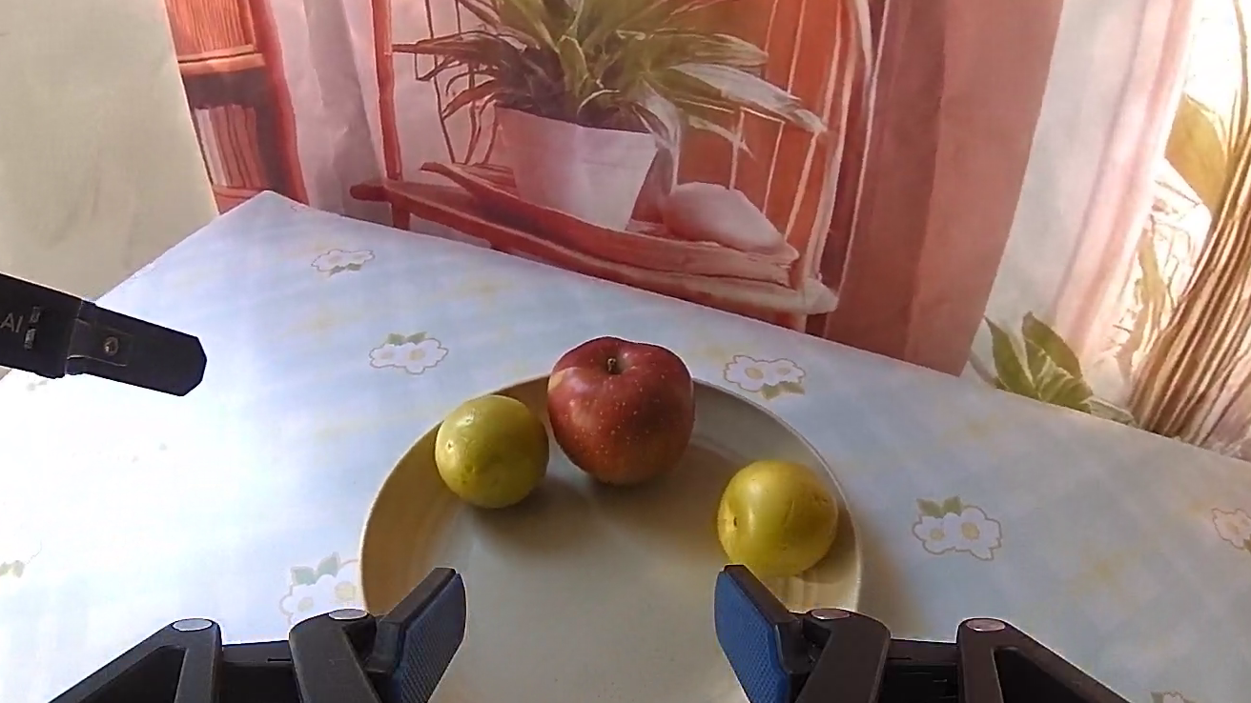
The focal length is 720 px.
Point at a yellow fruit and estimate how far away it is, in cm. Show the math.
Position in the image: (776, 518)
Opposite edges: (724, 489), (830, 548)
Size in pixels = √((830 - 724)² + (548 - 489)²) = 121 px
Real size ≈ 4.7 cm
Distance = focal length · real size / size in pixels = 720 · 4.7 / 121 = 28.0 cm
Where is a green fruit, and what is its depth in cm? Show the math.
Position in the image: (490, 451)
Opposite edges: (434, 452), (549, 452)
Size in pixels = 549 - 434 = 115 px
Real size ≈ 4.8 cm
Distance = focal length · real size / size in pixels = 720 · 4.8 / 115 = 30.1 cm
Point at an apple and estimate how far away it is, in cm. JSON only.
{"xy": [622, 409], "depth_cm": 28.1}
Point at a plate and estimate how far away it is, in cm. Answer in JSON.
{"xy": [612, 664], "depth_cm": 25.4}
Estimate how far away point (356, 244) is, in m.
0.511
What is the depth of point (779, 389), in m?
0.375
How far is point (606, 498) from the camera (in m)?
0.313
